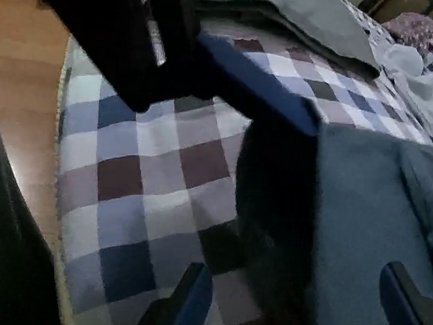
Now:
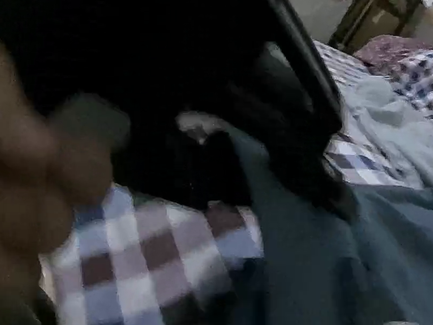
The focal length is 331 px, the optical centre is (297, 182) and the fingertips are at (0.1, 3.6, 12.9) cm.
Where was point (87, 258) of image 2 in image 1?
[107, 159]
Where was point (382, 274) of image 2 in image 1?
out of view
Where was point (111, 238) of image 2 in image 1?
[142, 141]
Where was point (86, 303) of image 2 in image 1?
[100, 216]
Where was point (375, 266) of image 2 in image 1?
out of view
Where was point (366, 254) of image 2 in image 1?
[429, 205]
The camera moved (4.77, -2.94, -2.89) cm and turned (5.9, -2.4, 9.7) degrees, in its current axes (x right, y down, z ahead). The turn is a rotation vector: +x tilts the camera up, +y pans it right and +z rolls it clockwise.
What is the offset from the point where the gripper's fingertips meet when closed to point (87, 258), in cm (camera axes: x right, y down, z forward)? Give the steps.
In image 1: (107, 159)
Lens distortion: too large to triangulate
Depth ≈ 18.1 cm
Right of the camera ≈ -13.8 cm
Down from the camera ≈ 5.0 cm
From the fingertips = (right, down, depth) − fingertips = (-13.8, 5.0, 18.1) − (0.1, 3.6, 12.9) = (-13.9, 1.4, 5.2) cm
Between the fingers? no
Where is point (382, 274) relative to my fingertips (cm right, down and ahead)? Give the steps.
In image 1: out of view, so can't triangulate
Depth ≈ 20.6 cm
Right of the camera ≈ 5.6 cm
Down from the camera ≈ 6.1 cm
From the fingertips = (right, down, depth) − fingertips = (5.6, 6.1, 20.6) − (0.1, 3.6, 12.9) = (5.5, 2.5, 7.7) cm
Between the fingers? no
